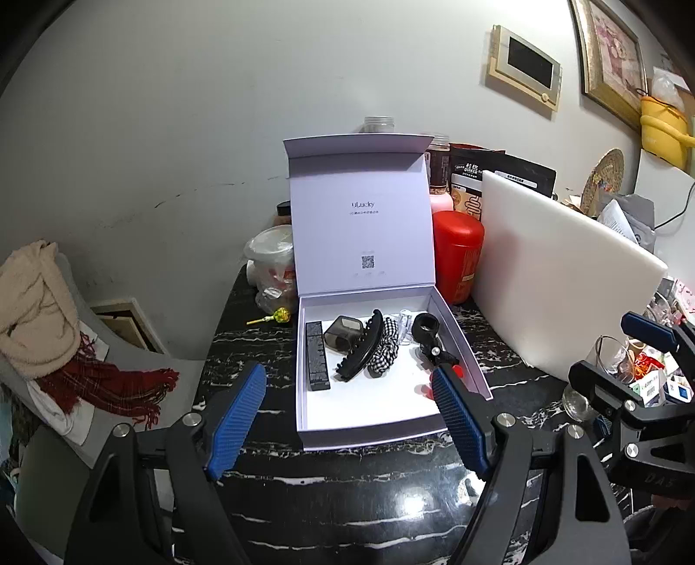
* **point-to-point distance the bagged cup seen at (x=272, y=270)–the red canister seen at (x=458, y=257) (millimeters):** 301
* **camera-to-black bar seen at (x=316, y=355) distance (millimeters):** 365
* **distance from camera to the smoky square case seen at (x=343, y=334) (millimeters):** 378
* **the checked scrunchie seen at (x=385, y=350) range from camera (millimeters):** 362
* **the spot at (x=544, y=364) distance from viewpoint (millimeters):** 326
